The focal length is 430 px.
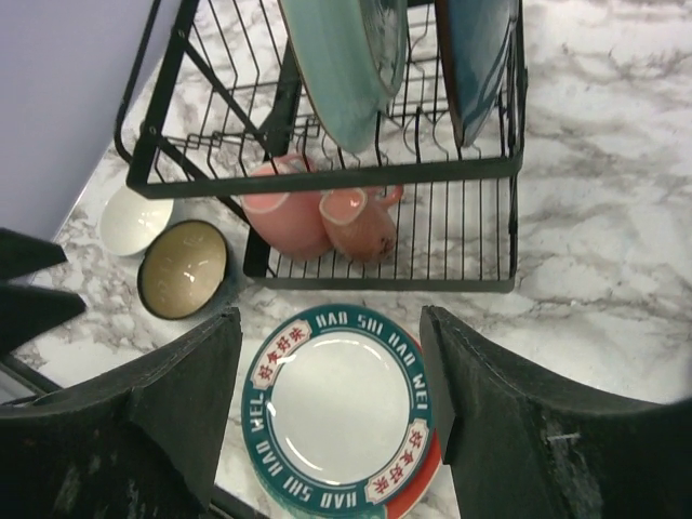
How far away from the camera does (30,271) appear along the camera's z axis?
0.296m

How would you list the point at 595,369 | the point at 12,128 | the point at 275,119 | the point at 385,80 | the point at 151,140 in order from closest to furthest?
1. the point at 385,80
2. the point at 151,140
3. the point at 595,369
4. the point at 275,119
5. the point at 12,128

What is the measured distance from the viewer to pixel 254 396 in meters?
0.448

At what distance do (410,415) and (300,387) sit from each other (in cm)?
12.1

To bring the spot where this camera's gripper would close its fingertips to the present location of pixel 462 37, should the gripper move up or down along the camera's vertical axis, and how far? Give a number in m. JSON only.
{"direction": "up", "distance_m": 0.103}

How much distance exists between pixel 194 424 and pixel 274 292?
420 millimetres

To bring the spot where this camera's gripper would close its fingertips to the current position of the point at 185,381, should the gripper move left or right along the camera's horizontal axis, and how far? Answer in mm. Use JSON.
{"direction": "left", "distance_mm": 32}

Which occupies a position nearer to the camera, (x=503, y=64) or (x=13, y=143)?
(x=503, y=64)

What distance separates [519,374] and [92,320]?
2.118ft

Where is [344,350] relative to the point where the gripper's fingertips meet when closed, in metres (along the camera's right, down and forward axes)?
(0.000, 0.074, 0.300)

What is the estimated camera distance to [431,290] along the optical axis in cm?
42.8

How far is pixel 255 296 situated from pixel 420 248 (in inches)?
8.23

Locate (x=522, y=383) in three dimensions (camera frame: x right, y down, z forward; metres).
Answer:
(0.033, 0.023, 0.080)

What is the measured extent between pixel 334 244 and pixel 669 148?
0.364 meters

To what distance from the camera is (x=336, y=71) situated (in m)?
0.216

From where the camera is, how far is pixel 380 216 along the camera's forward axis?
0.418 meters

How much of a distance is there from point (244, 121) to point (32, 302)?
0.293 m

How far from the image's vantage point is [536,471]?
2.39 inches

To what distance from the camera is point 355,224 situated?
1.290ft

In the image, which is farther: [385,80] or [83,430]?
[385,80]

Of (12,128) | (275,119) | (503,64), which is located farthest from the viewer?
(12,128)

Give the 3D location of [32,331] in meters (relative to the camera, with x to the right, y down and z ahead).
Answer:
(-0.178, 0.039, 0.236)

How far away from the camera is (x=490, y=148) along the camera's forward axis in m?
0.497

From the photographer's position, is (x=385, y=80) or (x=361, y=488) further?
(x=361, y=488)

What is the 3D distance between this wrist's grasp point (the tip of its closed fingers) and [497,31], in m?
0.137

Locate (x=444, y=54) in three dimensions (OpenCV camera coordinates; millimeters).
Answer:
(36, -78, 158)

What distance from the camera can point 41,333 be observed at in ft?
0.785
